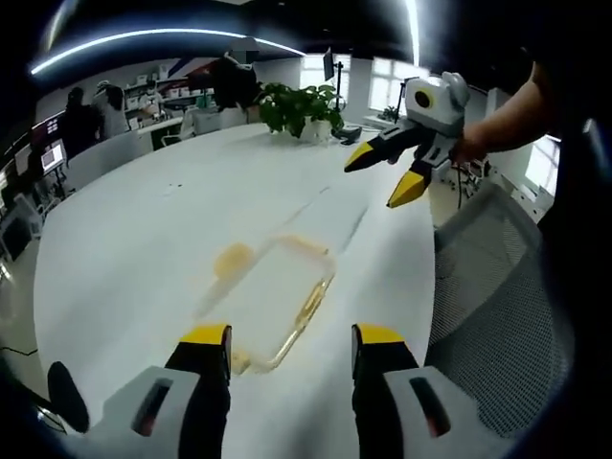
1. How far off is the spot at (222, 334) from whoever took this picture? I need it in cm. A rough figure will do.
9 cm.
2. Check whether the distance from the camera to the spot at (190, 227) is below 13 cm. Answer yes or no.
No.
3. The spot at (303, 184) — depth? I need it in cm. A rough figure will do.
48 cm.
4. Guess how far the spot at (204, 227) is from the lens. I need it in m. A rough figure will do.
0.32 m.
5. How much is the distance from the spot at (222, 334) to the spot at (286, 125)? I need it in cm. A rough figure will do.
83 cm.
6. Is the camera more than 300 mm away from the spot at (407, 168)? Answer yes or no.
Yes.
